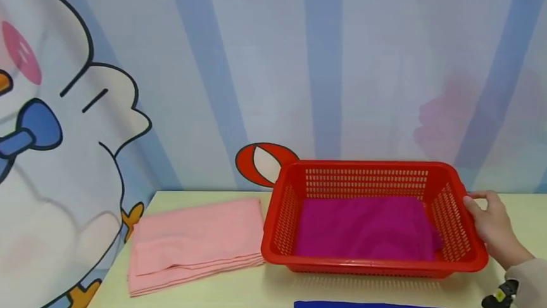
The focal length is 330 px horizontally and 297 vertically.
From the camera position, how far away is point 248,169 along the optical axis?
2.379 ft

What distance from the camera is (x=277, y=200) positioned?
596mm

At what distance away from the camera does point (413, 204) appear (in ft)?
2.055

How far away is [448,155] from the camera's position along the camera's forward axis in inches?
24.71

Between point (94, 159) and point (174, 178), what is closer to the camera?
point (94, 159)

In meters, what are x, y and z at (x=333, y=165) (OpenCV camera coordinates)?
(0.125, 0.027, 0.674)

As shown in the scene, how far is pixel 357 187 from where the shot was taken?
68.1 centimetres

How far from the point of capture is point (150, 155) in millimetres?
738

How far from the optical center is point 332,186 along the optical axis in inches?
27.19

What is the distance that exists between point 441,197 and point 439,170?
59 mm

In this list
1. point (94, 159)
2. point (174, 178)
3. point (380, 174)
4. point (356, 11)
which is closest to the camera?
point (356, 11)

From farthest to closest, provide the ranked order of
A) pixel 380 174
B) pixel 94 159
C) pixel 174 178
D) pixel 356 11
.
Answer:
pixel 174 178
pixel 380 174
pixel 94 159
pixel 356 11

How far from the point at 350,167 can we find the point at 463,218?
240 millimetres

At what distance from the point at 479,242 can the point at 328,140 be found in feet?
1.084

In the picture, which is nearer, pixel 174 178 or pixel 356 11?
pixel 356 11

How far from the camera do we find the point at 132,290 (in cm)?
58.3

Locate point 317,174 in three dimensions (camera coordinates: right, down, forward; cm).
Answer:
(9.3, 4.9, 69.4)

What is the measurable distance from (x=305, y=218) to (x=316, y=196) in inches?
2.66

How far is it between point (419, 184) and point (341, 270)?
30.0 cm

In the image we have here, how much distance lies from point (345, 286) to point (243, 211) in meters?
0.271

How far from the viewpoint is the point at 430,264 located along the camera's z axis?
17.94 inches

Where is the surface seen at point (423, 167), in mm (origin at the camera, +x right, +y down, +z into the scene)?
(299, 28, 623)
